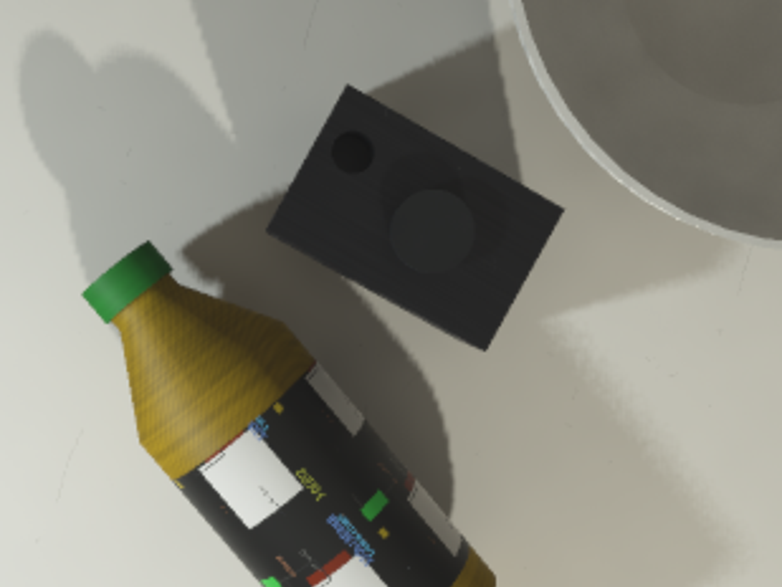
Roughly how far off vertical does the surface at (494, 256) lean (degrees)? 90 deg.
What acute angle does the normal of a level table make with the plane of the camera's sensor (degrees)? 84 deg.
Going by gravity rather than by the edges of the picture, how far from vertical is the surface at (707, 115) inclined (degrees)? 60 deg.
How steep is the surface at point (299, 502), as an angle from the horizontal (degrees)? 0 deg.
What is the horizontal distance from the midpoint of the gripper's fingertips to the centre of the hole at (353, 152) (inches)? 3 in.
